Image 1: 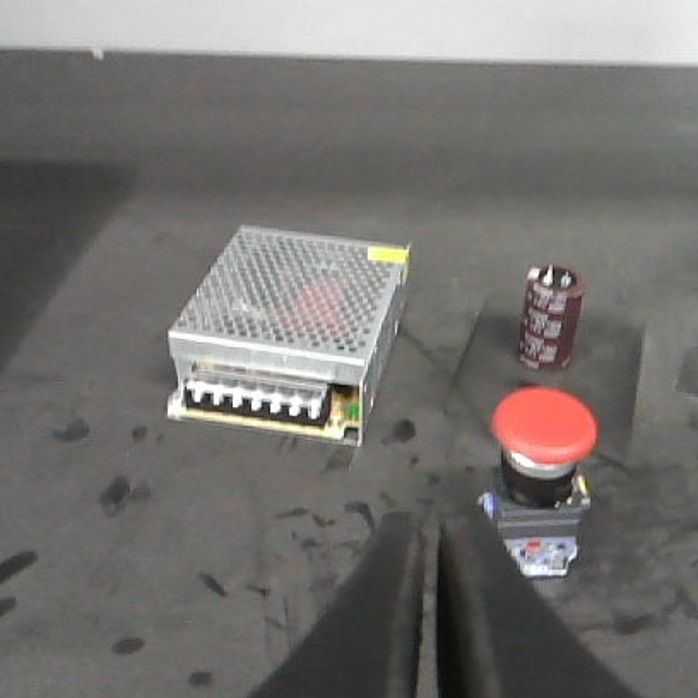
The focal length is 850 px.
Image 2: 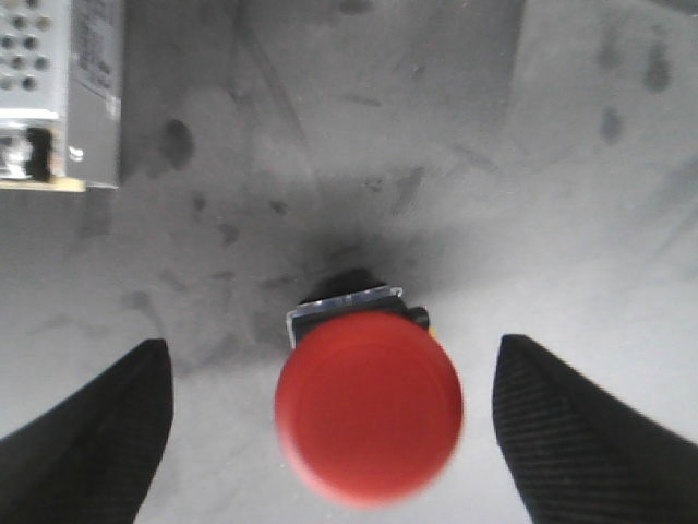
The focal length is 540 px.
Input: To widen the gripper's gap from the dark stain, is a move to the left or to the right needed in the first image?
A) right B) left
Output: A
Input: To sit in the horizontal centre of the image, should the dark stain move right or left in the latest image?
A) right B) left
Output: B
